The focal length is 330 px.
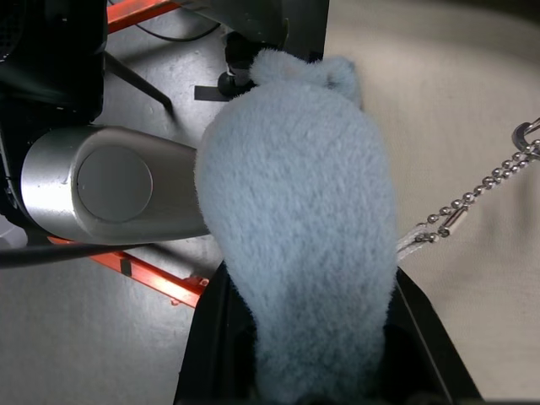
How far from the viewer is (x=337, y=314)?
2.33 inches

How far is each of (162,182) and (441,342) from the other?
0.24 m

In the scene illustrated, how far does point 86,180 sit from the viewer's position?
224 millimetres

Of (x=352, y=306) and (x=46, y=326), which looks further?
(x=46, y=326)

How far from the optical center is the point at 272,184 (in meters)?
0.06

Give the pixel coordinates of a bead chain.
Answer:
(472, 196)

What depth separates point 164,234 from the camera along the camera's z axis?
0.963 ft

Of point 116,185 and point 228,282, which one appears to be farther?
point 116,185

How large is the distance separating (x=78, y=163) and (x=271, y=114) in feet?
0.66

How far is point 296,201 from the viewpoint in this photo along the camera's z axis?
5.9cm

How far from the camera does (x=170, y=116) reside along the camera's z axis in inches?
39.93

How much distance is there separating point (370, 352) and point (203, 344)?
3.1 centimetres

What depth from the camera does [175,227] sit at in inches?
11.73

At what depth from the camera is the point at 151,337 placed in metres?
0.98

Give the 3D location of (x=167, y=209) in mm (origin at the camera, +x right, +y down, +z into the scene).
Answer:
(-82, 6, 279)

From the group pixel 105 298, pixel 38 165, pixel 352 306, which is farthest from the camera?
pixel 105 298

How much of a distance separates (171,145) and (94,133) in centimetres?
7.5

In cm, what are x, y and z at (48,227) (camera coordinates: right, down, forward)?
(-15.6, 1.8, 23.6)
